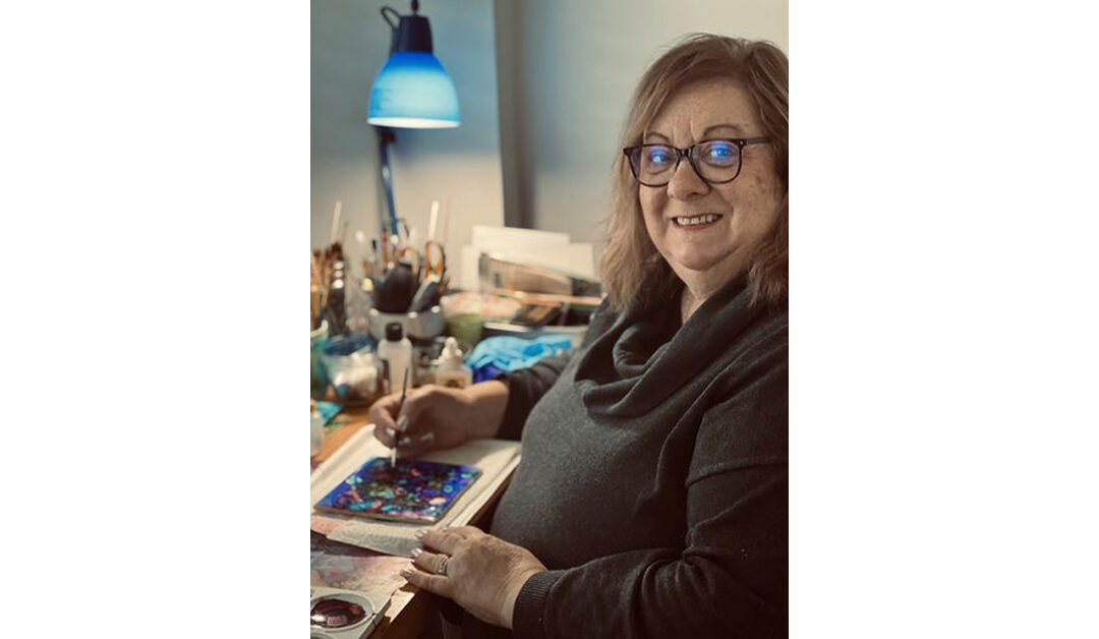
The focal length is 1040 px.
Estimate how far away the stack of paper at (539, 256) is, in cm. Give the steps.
Edges: (460, 256), (595, 256)
Actual size across the view ≈ 16.8 cm
Apparent size = 595 - 460 = 135 px
Depth = focal length × actual size / apparent size = 1040 × 16.8 / 135 = 129.4 cm
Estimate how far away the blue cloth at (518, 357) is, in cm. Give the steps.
Edges: (468, 368), (565, 335)
Actual size across the view ≈ 14.4 cm
Apparent size = √((565 - 468)² + (368 - 335)²) = 102 px
Depth = focal length × actual size / apparent size = 1040 × 14.4 / 102 = 146.8 cm
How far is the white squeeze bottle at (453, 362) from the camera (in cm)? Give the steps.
Edges: (453, 337), (453, 387)
Actual size across the view ≈ 7.2 cm
Apparent size = 387 - 337 = 50 px
Depth = focal length × actual size / apparent size = 1040 × 7.2 / 50 = 149.8 cm
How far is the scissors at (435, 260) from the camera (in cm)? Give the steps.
Edges: (435, 240), (435, 278)
Actual size across the view ≈ 5.3 cm
Apparent size = 278 - 240 = 38 px
Depth = focal length × actual size / apparent size = 1040 × 5.3 / 38 = 145.1 cm
